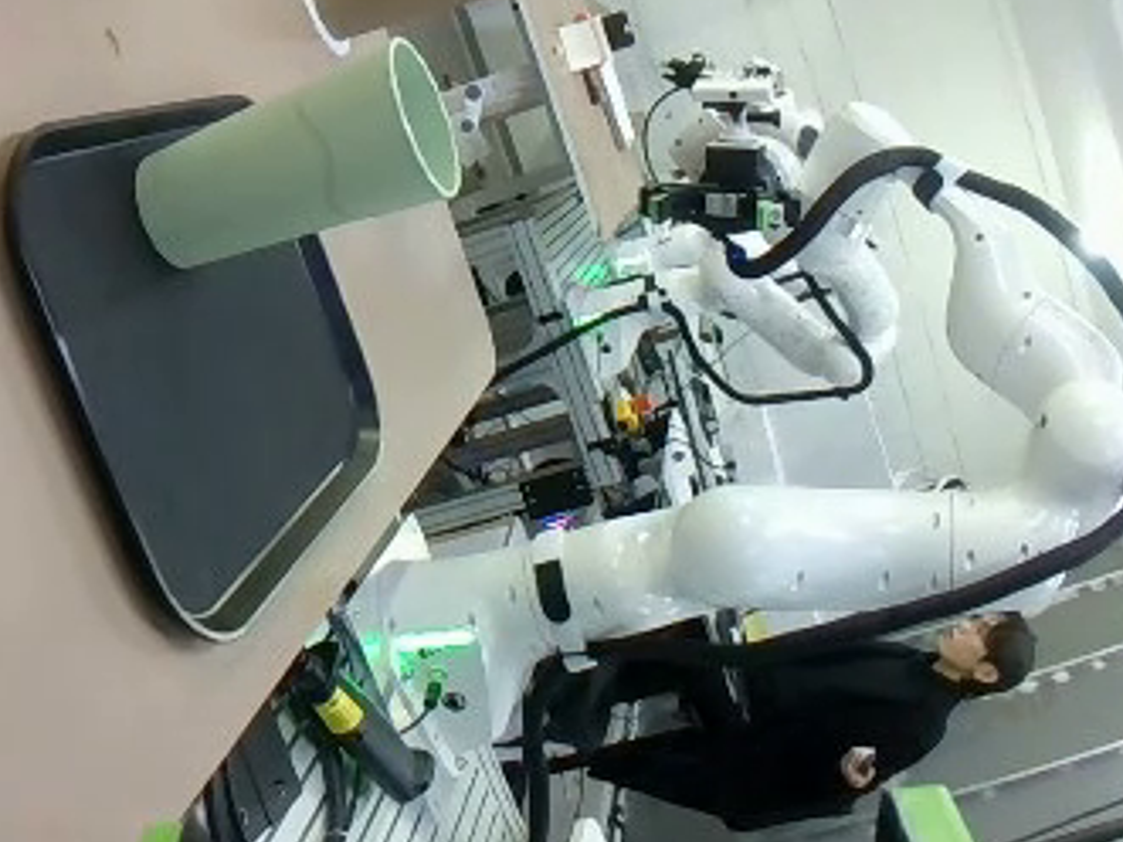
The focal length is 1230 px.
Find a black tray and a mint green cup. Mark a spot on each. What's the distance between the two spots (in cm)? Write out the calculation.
Black tray: pixel (218, 388), depth ~ 66.7 cm
Mint green cup: pixel (347, 151), depth ~ 58.7 cm
Gap in the image plane ~ 14.1 cm
Depth gap = 66.7 - 58.7 = 8.0 cm
Total distance = sqrt(gap in the image plane**2 + depth gap**2) = sqrt(14.1**2 + 8.0**2) = 16.2 cm
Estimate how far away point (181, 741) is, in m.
0.535
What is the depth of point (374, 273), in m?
0.967
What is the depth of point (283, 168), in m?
0.598
